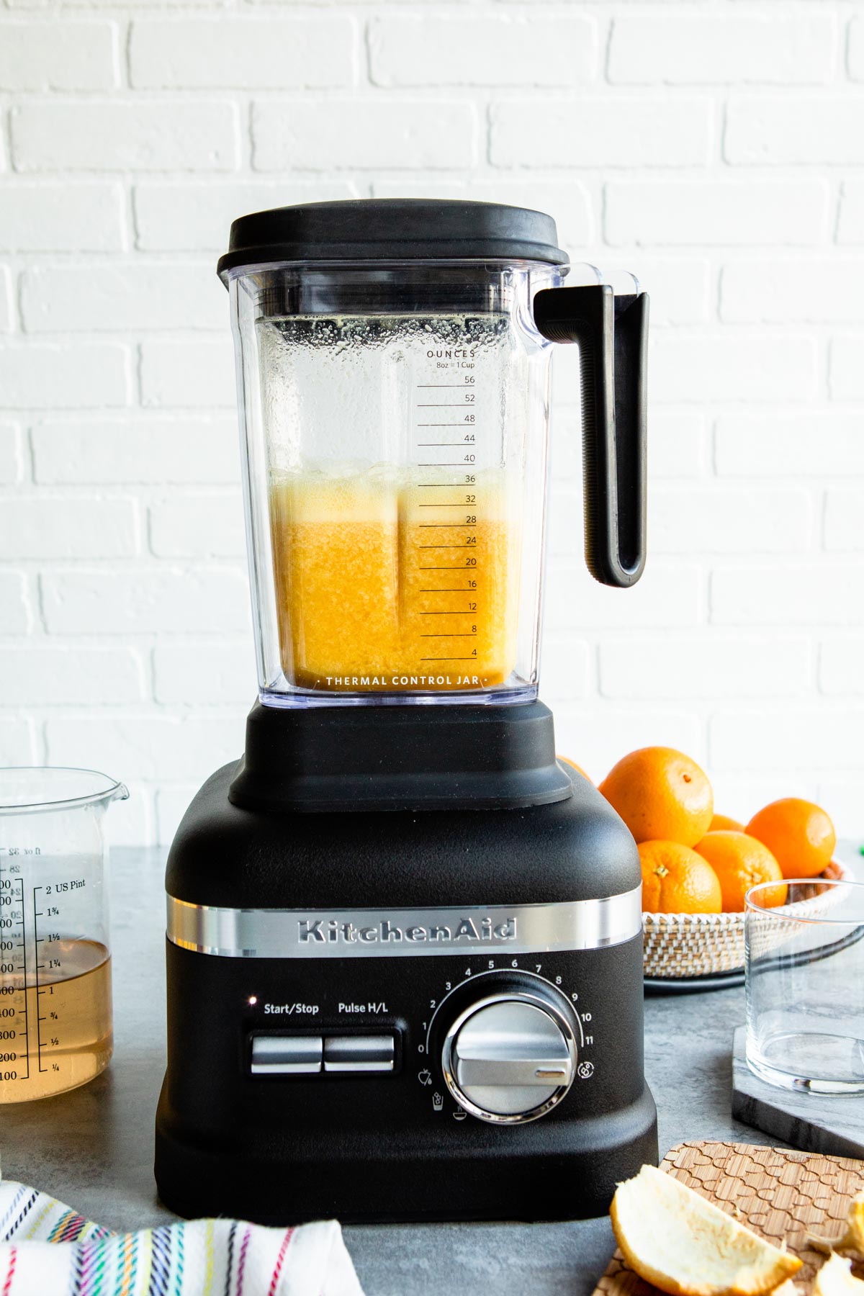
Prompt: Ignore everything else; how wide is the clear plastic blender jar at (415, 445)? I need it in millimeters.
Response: 187

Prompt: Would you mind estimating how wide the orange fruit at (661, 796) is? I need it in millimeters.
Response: 70

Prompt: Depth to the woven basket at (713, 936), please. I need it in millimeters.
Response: 1089

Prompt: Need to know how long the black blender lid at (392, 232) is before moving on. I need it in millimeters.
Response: 148

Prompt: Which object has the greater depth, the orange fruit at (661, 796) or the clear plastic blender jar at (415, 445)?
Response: orange fruit

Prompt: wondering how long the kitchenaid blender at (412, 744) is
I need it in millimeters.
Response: 465

